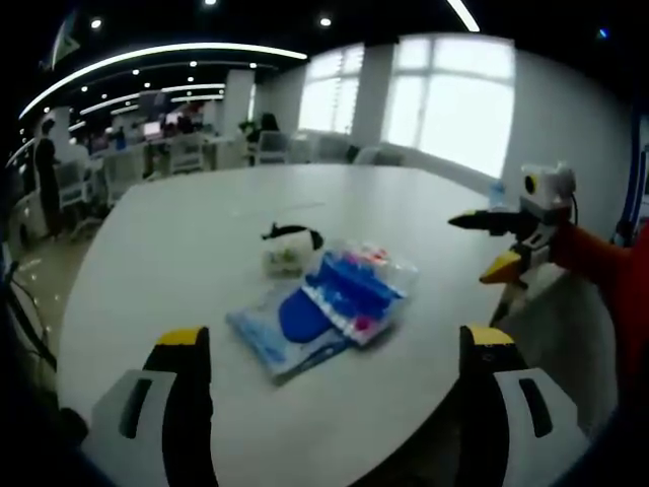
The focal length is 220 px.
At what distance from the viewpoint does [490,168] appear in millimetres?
1799

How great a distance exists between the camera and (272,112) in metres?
5.099

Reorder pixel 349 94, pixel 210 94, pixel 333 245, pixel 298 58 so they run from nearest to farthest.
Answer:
pixel 333 245, pixel 349 94, pixel 298 58, pixel 210 94

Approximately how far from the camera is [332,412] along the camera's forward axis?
0.549 feet

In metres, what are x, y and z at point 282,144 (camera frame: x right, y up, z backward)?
(-0.688, 1.260, -2.666)

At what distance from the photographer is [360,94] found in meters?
2.884

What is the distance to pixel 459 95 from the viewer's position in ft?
5.890

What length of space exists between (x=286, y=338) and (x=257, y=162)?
2.752 metres

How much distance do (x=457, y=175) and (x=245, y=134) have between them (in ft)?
9.809

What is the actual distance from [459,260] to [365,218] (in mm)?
295

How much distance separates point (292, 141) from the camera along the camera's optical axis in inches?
109.38

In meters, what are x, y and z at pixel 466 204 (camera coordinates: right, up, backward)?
(0.769, 0.192, -1.059)

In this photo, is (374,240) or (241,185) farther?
(241,185)

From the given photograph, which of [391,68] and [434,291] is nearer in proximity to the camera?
[434,291]

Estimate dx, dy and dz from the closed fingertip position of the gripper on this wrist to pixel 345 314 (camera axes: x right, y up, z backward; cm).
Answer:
(1.8, -5.0, -14.7)

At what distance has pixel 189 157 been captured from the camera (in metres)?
2.329

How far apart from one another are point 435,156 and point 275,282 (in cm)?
261.4

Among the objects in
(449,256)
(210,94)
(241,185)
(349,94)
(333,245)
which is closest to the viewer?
(333,245)

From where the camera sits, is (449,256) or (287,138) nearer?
(449,256)

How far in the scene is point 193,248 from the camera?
0.376 metres

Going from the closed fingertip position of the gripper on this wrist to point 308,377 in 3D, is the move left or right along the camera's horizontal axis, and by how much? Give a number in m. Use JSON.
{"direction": "left", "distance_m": 0.025}

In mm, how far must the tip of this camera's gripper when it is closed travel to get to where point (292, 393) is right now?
134

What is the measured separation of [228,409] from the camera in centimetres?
14.6

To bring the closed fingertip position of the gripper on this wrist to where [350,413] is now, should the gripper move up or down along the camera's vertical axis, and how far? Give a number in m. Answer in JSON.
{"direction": "down", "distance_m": 0.131}

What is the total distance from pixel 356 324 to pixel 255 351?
13.2 cm

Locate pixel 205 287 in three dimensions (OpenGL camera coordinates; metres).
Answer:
(-0.204, -0.079, -0.294)

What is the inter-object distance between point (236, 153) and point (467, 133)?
306.4 cm
